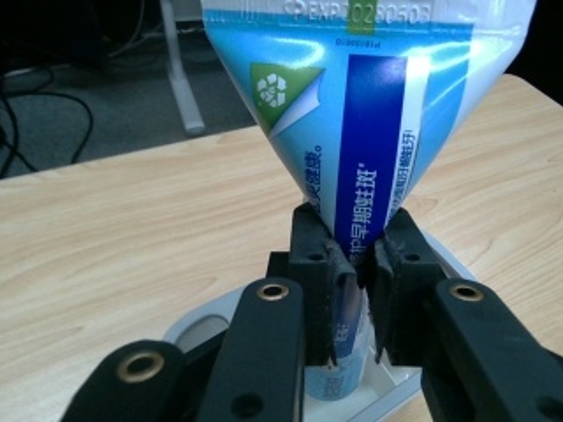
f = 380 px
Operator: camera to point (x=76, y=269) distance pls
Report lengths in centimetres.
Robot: Approximately 31.1 centimetres.
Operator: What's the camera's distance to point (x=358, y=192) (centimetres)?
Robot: The camera is 8.4 centimetres from point (x=358, y=192).
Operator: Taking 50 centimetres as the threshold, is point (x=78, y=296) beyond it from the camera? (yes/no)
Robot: No
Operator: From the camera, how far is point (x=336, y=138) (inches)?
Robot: Close to 3.1 inches.
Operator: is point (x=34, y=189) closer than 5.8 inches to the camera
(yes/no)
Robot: No
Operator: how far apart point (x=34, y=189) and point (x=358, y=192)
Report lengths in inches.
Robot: They're about 14.5 inches apart.
